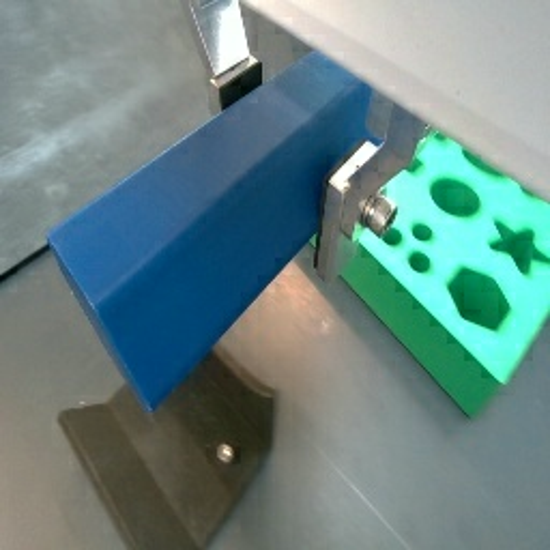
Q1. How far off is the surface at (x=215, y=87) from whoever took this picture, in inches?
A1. 6 inches

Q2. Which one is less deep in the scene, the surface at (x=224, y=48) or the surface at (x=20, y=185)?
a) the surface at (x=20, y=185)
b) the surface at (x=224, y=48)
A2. b

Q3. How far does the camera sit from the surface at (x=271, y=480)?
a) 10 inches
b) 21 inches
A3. a

